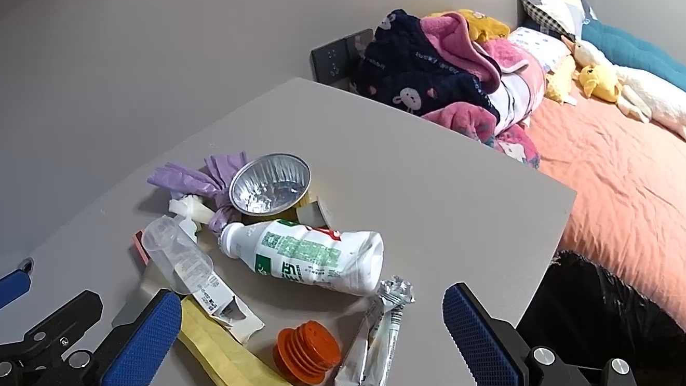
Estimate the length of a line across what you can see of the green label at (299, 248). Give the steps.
Physical size ≈ 4.8 cm
Edge pixels: (277, 243), (338, 259)
Size in the image = √((338 − 277)² + (259 − 243)²) = 63 px
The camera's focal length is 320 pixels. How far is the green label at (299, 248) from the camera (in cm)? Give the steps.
Depth = focal length × physical size / size in the image = 320 × 4.8 / 63 = 24.4 cm
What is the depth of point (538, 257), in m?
0.228
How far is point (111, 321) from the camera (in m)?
0.255
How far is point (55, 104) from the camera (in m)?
0.303
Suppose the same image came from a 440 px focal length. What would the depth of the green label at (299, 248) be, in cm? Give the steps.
Depth = focal length × physical size / size in the image = 440 × 4.8 / 63 = 33.5 cm
